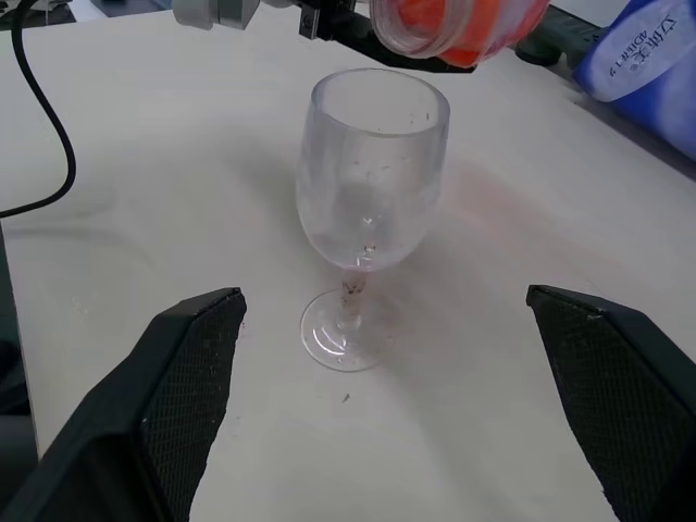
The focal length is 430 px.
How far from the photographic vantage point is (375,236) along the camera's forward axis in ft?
0.638

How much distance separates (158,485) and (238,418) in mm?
201

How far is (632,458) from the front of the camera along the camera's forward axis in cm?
6.7

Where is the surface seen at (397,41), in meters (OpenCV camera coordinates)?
(0.025, -0.099, 0.194)

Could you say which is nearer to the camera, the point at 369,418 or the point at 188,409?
the point at 188,409

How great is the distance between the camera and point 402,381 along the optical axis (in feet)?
0.893

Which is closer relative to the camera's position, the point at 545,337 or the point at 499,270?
the point at 545,337

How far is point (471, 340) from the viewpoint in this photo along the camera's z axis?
294 mm

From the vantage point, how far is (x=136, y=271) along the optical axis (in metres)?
0.313

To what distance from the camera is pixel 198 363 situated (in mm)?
76

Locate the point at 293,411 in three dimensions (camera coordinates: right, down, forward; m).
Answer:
(-0.029, 0.090, 0.255)

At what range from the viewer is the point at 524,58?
23.80 inches

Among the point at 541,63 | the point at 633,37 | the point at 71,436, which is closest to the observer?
the point at 71,436

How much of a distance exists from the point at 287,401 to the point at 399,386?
0.230ft

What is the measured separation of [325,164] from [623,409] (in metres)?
0.137

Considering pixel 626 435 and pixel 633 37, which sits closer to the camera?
pixel 626 435

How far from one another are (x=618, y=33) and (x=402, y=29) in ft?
1.372

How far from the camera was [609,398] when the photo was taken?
0.072 m

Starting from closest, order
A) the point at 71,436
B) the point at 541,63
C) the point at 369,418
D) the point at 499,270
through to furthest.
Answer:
the point at 71,436
the point at 369,418
the point at 499,270
the point at 541,63

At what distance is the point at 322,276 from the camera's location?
1.057ft

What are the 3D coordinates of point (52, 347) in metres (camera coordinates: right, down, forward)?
(-0.184, 0.056, 0.270)

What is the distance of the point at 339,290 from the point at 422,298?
0.061m

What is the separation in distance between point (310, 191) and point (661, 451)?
156mm
